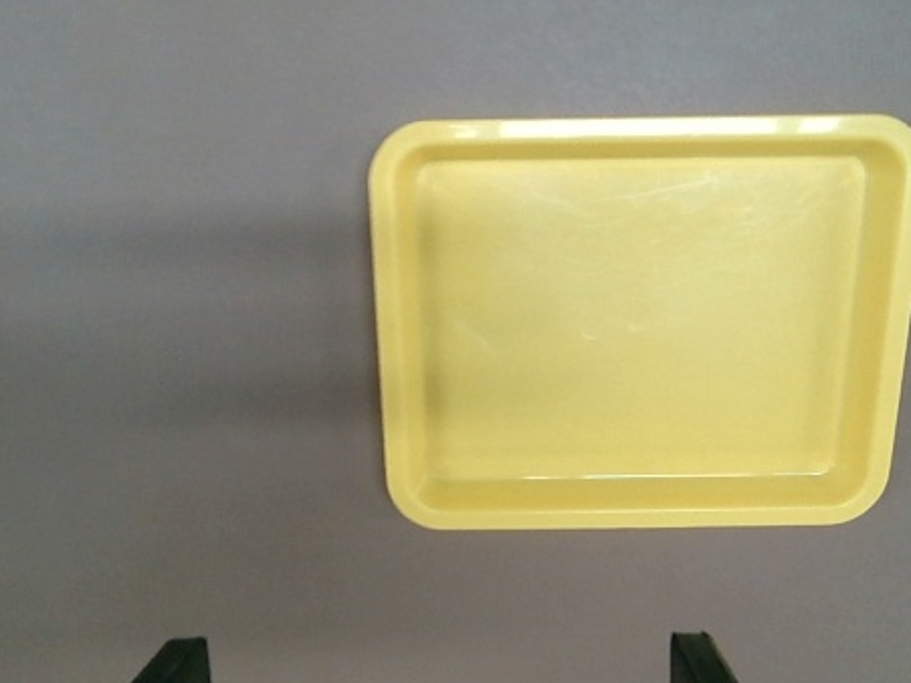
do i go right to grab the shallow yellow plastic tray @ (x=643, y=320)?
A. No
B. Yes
B
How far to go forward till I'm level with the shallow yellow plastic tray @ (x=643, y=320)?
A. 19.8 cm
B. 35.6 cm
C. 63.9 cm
B
